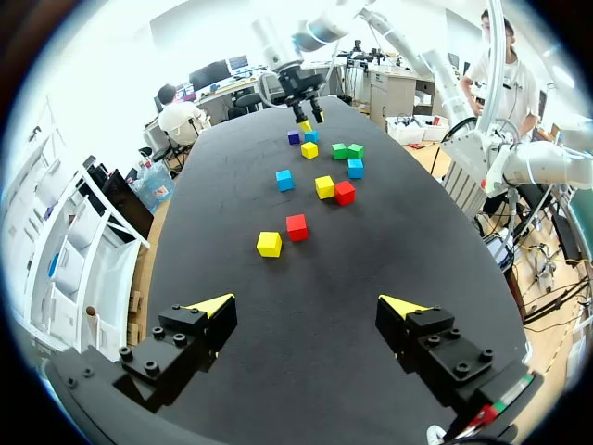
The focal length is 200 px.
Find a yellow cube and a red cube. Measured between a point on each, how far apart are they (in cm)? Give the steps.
Yellow cube: at (271, 241), depth ≈ 30.2 cm
Red cube: at (295, 222), depth ≈ 31.9 cm
Offset across the image ≈ 4.7 cm
Depth offset = 31.9 − 30.2 = 1.7 cm
Straight-line distance = √(offset across the image² + depth offset²) = √(4.7² + 1.7²) = 5.0 cm
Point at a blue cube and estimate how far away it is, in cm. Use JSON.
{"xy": [283, 176], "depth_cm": 39.6}
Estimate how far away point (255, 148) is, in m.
0.555
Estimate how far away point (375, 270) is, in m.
0.279
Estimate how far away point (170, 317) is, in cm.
6.0
